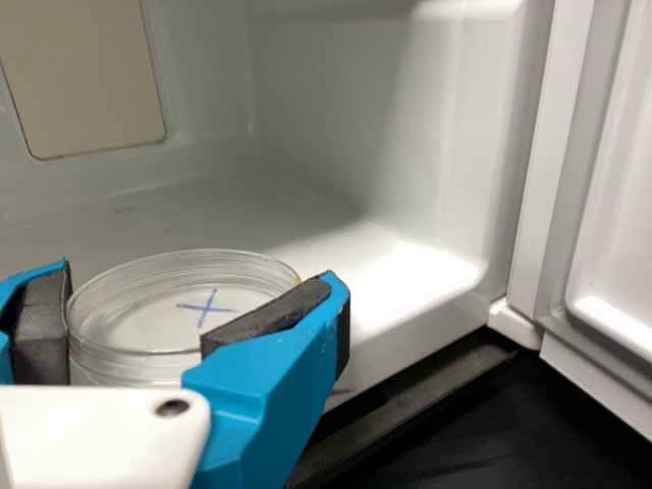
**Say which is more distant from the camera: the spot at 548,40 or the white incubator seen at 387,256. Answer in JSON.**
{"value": "white incubator seen at 387,256"}

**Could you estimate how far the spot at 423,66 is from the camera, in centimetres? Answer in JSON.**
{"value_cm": 22.8}

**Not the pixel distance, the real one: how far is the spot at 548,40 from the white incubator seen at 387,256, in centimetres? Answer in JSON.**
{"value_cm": 13.6}

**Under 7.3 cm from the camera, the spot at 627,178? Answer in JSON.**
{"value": false}

